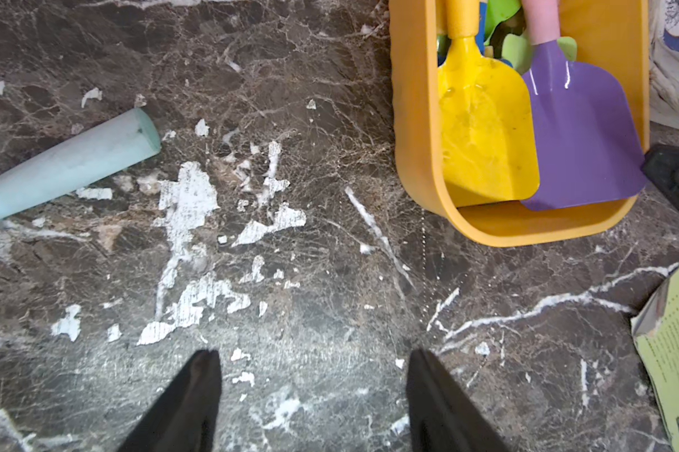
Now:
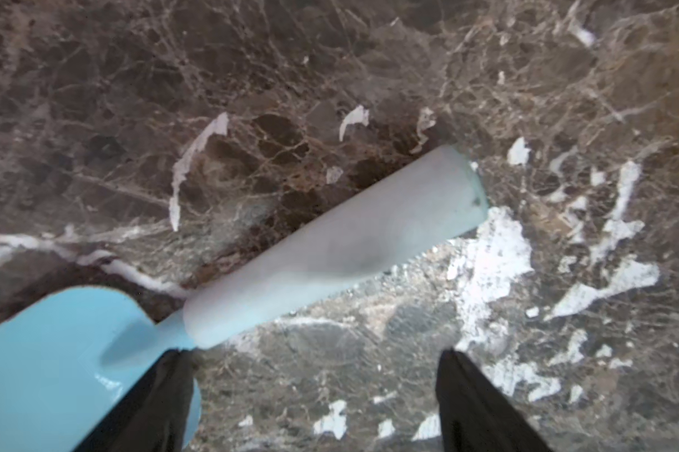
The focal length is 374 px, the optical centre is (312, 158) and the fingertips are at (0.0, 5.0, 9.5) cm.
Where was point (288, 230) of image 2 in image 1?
[35, 155]
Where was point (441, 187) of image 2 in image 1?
[122, 123]
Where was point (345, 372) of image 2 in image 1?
[80, 279]
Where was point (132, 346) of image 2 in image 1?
out of view
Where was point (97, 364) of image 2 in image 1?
out of view
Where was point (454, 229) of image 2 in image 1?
[130, 148]
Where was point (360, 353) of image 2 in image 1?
[93, 263]
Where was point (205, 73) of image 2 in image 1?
out of view
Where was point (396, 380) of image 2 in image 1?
[121, 289]
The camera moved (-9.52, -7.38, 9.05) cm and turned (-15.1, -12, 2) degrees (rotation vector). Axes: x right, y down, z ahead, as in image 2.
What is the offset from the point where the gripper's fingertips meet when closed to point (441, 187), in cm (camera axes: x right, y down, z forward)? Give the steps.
Same point in image 1: (122, 123)
Lens distortion: small
Corrected for the turn = (122, 123) rotated by (15.1, 12, -2) degrees = (202, 31)
Disparity in x = 202 - 441 = -239 px
Pixels from centre = 202 - 312 = -110 px
Depth = (focal length * move right - pixels from centre * move ahead) / disparity = (374 * (-9.52) - (-110) * 9.05) / (-239) = (-3560.48 - (-995.5)) / (-239) = -2564.98 / (-239) = 10.7 cm
Right of the camera = (x - centre x) * depth / focal length = (441 - 312) * 10.7 / 374 = 3.7 cm
Down from the camera = (y - centre y) * depth / focal length = (187 - 158) * 10.7 / 374 = 0.8 cm
From the fingertips = (right, down, depth) - fingertips = (3.7, 0.8, 10.7) - (0.0, 5.0, 9.5) = (3.7, -4.2, 1.2) cm
Between the fingers? no
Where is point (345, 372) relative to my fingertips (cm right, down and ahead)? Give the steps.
Same point in image 1: (80, 279)
Lens distortion: small
Corrected for the turn = (80, 279) rotated by (15.1, 12, -2) degrees = (187, 176)
Disparity in y = 176 - 372 = -196 px
Pixels from centre = 176 - 158 = 18 px
Depth = (focal length * move down - pixels from centre * move ahead) / disparity = (374 * (-7.38) - 18 * 9.05) / (-196) = (-2760.12 - 162.9) / (-196) = -2923.02 / (-196) = 14.9 cm
Right of the camera: about 1.3 cm
Down from the camera: about 8.0 cm
From the fingertips = (right, down, depth) - fingertips = (1.3, 8.0, 14.9) - (0.0, 5.0, 9.5) = (1.3, 3.0, 5.4) cm
Between the fingers? no
